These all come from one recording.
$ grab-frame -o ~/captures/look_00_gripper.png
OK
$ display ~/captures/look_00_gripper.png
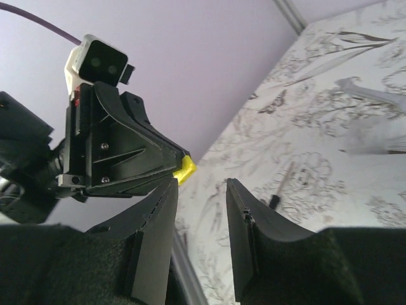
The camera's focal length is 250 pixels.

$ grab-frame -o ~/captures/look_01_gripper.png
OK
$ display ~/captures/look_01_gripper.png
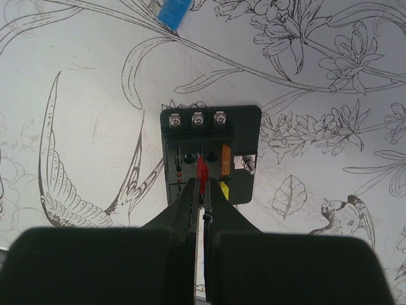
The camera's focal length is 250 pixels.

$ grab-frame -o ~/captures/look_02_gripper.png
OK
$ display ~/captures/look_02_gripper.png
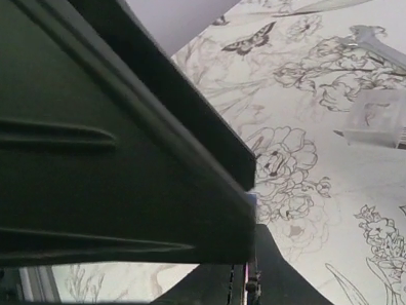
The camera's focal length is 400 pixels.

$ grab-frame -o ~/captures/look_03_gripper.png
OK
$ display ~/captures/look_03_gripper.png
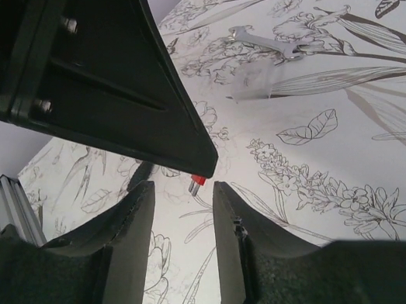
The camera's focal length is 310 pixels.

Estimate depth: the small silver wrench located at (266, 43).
47.3 cm
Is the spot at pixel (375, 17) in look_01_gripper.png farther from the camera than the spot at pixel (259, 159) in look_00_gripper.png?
nope
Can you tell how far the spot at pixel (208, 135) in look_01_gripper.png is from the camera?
16.4 cm
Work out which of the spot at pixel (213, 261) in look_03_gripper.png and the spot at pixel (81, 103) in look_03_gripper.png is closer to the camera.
the spot at pixel (81, 103) in look_03_gripper.png
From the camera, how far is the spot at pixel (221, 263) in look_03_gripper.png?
10.9 cm
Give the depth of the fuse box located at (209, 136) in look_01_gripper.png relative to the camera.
16.3 cm
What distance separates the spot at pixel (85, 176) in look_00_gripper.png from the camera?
20.4 cm
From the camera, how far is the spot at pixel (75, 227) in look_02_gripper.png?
8.3 cm
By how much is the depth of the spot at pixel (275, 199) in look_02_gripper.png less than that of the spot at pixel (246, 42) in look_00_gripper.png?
37.8 cm
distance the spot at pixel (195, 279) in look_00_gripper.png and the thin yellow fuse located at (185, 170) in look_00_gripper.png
37.2 cm
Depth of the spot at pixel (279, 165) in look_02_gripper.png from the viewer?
41.1 cm
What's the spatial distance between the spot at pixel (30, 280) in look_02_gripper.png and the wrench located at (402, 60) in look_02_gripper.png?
48.8 cm
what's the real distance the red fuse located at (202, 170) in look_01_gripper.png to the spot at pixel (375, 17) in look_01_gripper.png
15.0 cm
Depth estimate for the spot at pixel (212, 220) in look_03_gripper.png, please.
32.9 cm
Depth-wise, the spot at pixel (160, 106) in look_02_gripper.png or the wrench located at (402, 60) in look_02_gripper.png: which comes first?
the spot at pixel (160, 106) in look_02_gripper.png
